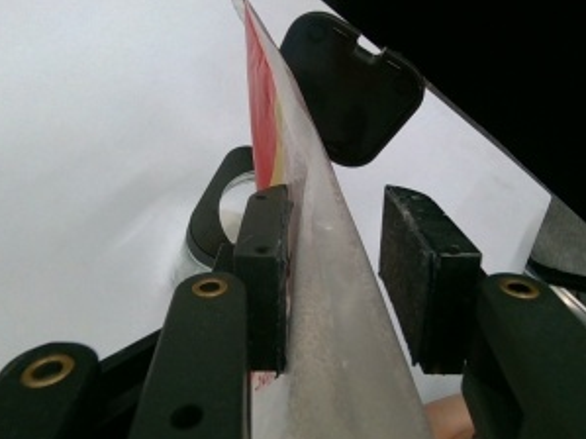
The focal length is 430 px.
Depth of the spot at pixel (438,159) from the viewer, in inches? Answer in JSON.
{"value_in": 16}
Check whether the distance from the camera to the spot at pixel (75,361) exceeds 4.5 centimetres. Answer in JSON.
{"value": true}
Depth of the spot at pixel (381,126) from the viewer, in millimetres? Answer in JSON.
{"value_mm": 217}
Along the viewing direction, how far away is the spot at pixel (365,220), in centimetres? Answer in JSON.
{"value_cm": 35}
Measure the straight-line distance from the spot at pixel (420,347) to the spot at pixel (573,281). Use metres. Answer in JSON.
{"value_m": 1.44}
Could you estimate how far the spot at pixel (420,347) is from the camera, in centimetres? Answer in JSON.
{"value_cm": 9}
